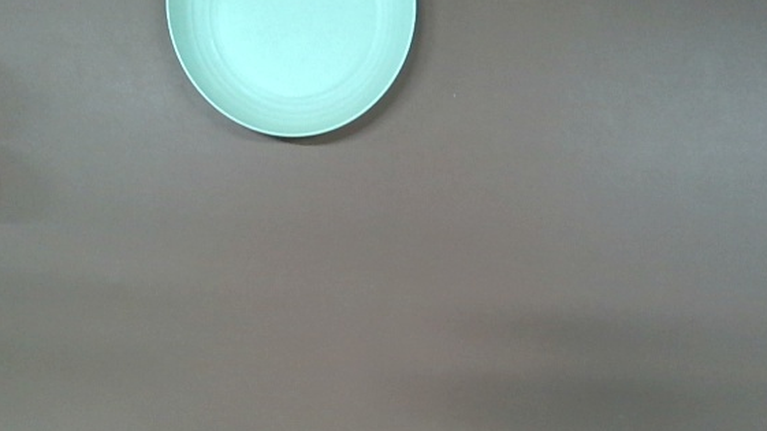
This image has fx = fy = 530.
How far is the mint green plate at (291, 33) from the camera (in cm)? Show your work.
Real size ~ 21.9 cm
Opposite edges: (172, 40), (410, 40)
Size in pixels = 410 - 172 = 238 px
Depth = focal length * real size / size in pixels = 530 * 21.9 / 238 = 48.8 cm
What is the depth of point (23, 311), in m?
0.559
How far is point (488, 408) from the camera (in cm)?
56.4
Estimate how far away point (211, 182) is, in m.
0.529
